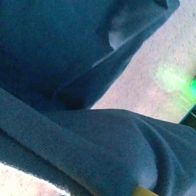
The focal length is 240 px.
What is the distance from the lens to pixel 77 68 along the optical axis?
26.6cm

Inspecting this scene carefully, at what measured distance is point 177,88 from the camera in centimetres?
53.2

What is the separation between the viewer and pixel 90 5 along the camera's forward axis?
237 millimetres

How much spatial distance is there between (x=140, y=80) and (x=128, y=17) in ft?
0.555

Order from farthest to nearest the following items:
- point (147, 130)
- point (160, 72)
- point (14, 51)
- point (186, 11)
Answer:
point (160, 72) → point (186, 11) → point (14, 51) → point (147, 130)

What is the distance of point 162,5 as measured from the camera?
230mm

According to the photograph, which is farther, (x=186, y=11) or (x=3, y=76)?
(x=186, y=11)

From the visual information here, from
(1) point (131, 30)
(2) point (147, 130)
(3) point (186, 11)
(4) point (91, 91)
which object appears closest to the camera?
(2) point (147, 130)

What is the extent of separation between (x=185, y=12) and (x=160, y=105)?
226mm

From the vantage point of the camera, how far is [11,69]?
227 mm

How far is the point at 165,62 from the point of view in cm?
41.5

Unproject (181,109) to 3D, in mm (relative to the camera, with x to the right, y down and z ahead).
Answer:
(230, 31, 645)

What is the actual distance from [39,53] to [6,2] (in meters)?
0.055

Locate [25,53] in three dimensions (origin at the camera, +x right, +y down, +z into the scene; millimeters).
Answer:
(-65, -40, 223)

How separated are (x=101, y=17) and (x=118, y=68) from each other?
0.235ft

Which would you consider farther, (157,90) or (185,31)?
(157,90)

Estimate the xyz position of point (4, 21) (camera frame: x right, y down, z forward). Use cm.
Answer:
(-7.2, -5.9, 19.5)

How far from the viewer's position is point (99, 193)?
76 mm

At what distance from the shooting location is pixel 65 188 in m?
0.081

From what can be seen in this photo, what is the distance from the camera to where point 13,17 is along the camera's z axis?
0.198m

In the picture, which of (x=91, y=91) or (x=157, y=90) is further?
(x=157, y=90)

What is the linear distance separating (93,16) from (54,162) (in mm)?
192

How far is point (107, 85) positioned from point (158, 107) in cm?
26.4
